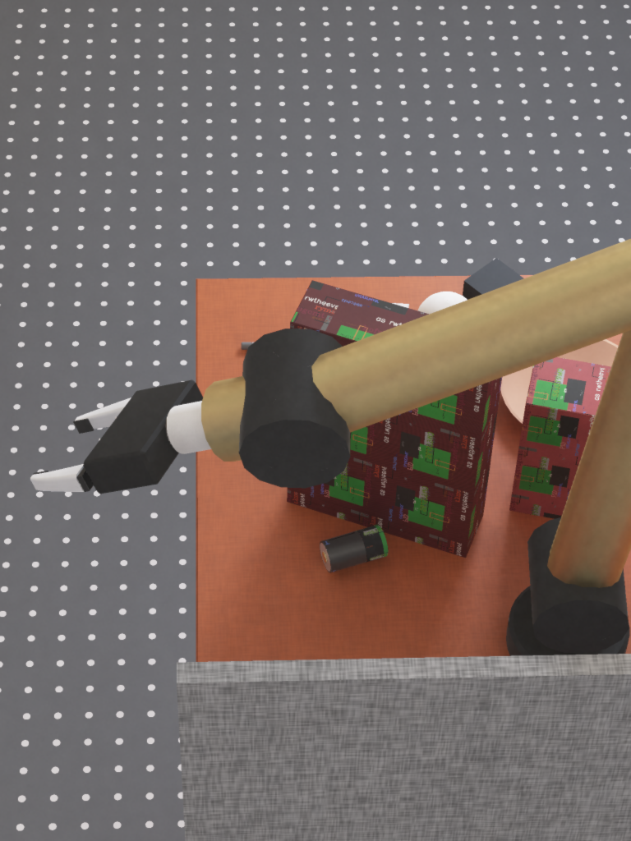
the box at pixel (x=555, y=433) depth (from camera)	6.8 feet
the battery at pixel (x=353, y=549) camera depth	6.9 feet
farther from camera (the point at (x=257, y=68) vs the point at (x=549, y=495))	the point at (x=257, y=68)
depth at the point at (x=315, y=503)	7.1 feet
which nearer the point at (x=251, y=448) or the point at (x=74, y=186)	the point at (x=251, y=448)
the box at pixel (x=555, y=433) to the battery at pixel (x=353, y=549) dist	0.8 feet
depth to the point at (x=417, y=436)	6.6 feet
camera range to the point at (x=376, y=425)	6.6 feet
